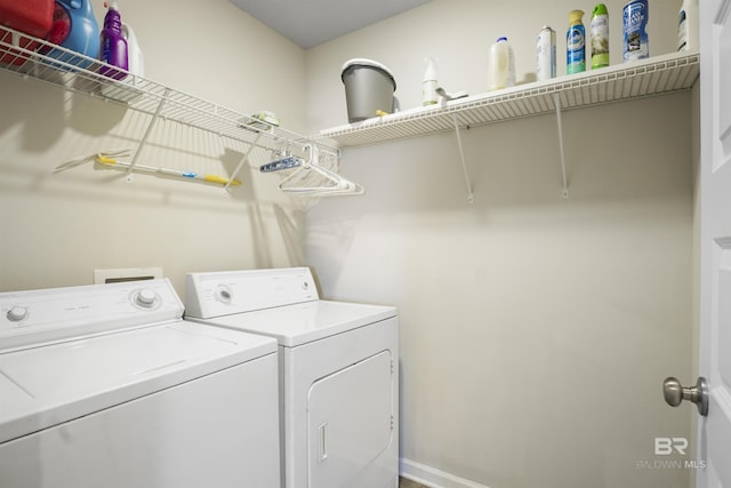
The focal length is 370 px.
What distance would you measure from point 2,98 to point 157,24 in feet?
2.30

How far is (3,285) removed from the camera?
48.4 inches

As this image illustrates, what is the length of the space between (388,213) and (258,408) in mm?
1280

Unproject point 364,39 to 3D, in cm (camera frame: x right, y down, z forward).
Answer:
(0, -122, 220)

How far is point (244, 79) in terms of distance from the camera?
6.70 ft

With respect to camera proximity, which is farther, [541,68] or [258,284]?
[258,284]

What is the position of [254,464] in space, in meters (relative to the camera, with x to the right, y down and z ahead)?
(-0.33, 0.64, 1.08)

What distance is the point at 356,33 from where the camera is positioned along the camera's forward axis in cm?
223

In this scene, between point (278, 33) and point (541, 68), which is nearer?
point (541, 68)

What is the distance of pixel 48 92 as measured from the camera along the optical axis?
52.4 inches

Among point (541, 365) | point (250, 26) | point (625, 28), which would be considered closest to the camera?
point (625, 28)

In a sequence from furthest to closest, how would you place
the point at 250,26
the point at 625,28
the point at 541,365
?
the point at 250,26 → the point at 541,365 → the point at 625,28

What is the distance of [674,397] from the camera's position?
2.46 ft

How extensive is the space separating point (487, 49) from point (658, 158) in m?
0.89

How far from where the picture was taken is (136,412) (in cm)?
83

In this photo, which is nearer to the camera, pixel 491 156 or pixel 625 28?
pixel 625 28

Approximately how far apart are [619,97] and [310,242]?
1.77m

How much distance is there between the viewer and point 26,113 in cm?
128

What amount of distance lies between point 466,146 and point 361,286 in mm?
969

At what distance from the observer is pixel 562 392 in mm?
1614

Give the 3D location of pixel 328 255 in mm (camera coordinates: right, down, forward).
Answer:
(-234, 72, 2324)

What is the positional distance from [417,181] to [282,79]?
108 centimetres

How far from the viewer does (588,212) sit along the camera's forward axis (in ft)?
5.12
